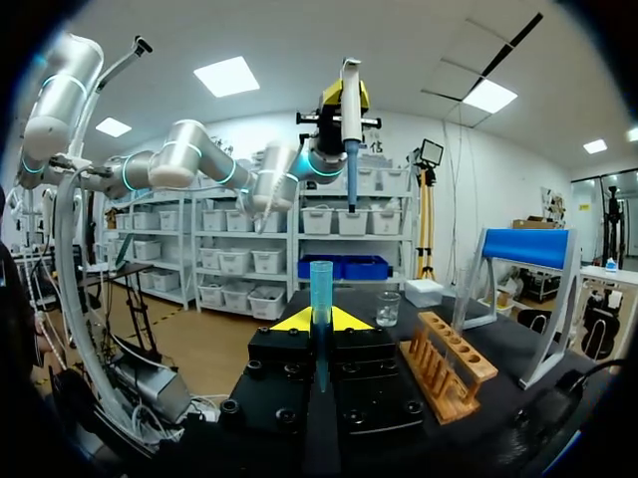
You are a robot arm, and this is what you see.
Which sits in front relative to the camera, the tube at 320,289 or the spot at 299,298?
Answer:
The tube at 320,289.
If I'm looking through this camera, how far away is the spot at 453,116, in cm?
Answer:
222.6 cm.
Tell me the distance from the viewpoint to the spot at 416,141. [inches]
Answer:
96.0 in.
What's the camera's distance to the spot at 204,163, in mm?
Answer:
536 mm.
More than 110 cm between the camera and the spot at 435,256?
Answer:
Yes.
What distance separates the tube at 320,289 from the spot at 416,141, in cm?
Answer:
292.5 cm.
